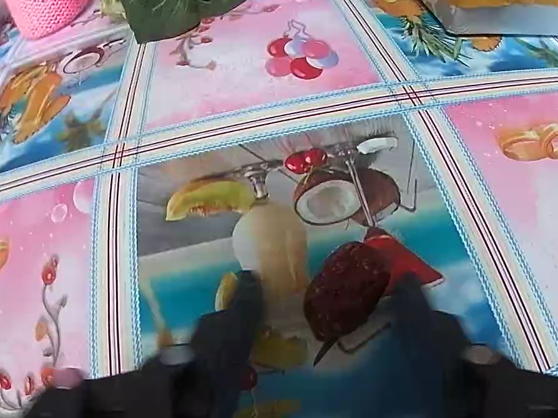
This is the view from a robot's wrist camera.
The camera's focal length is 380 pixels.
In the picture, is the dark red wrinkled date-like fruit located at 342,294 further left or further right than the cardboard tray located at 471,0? left
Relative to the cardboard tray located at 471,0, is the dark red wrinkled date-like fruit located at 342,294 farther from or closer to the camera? closer
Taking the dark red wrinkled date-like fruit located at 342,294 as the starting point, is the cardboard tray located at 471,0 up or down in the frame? up
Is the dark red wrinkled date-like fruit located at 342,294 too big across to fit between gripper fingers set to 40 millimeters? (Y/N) N
